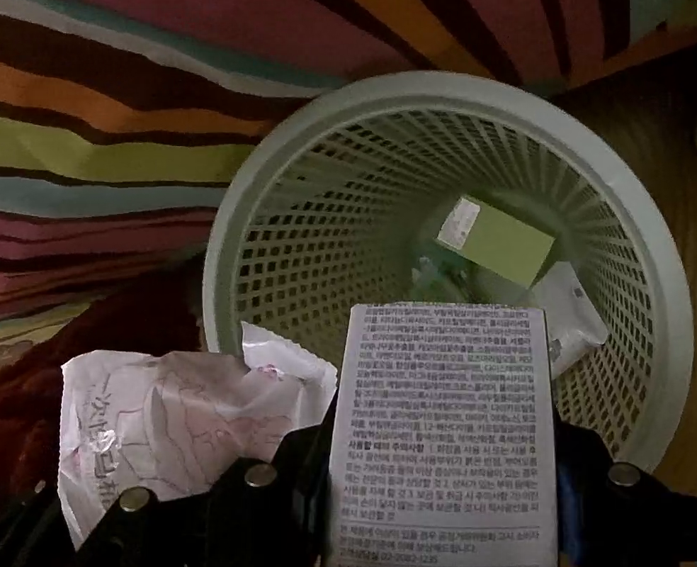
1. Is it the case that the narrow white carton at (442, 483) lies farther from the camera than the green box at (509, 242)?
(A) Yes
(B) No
B
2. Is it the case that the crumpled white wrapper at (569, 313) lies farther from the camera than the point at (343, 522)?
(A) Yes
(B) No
A
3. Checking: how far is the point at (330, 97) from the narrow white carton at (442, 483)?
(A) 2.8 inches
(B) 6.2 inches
B
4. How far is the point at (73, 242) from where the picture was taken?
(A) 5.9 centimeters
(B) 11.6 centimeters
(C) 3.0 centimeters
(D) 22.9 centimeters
D
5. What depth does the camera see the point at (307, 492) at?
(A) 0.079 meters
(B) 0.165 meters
A
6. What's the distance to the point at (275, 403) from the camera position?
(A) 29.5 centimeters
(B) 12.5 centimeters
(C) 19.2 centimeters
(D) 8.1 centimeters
B
